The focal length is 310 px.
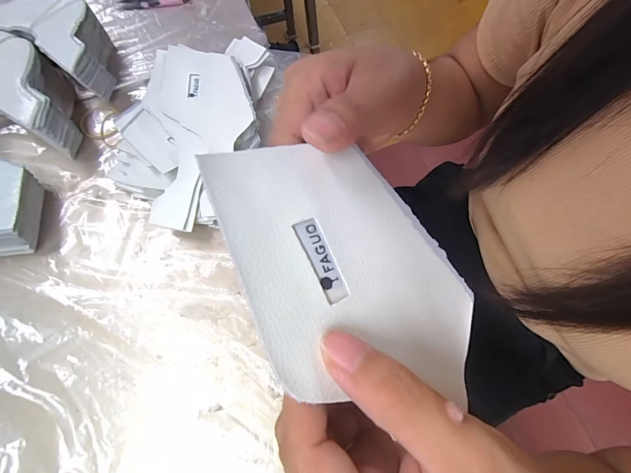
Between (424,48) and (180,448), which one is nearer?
(180,448)

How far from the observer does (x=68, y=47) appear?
35.2cm

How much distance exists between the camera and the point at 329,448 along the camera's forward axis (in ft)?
0.31

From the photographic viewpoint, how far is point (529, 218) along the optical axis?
0.23 m

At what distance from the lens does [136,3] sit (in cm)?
45.3

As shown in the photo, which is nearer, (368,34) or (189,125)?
(189,125)

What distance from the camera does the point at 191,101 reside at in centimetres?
36.6

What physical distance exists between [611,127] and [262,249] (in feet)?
0.65

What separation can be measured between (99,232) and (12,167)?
0.10 meters

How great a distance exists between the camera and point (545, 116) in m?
0.19

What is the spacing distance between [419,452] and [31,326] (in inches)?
15.24

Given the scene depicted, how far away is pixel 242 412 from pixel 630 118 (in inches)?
14.11

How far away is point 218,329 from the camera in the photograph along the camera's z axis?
12.93 inches

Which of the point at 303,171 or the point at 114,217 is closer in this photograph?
the point at 303,171

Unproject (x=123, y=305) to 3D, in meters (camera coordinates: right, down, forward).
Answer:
(-0.200, 0.072, 0.327)

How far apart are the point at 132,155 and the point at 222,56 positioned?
168mm

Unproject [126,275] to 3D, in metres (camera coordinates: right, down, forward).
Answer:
(-0.203, 0.042, 0.336)

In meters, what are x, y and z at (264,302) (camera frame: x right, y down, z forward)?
(-0.017, 0.022, 0.107)

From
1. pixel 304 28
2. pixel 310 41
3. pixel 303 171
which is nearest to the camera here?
pixel 303 171

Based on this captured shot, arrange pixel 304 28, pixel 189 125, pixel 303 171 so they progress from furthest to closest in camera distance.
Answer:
1. pixel 304 28
2. pixel 189 125
3. pixel 303 171

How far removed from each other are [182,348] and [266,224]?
262 mm

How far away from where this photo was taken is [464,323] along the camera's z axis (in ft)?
0.51

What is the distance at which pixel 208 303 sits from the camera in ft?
1.10
